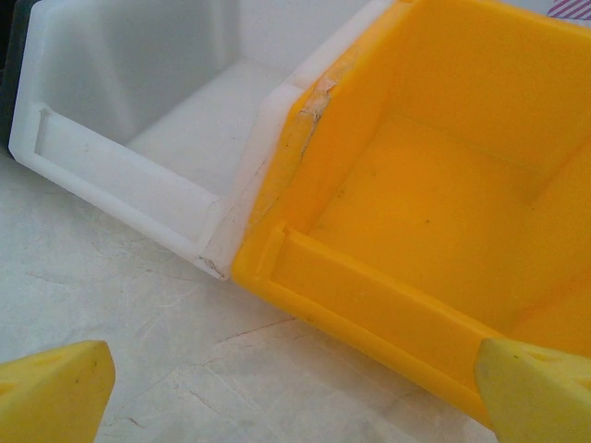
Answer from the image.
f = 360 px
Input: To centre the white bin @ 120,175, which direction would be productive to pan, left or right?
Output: left
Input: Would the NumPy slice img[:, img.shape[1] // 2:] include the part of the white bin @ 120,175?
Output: no
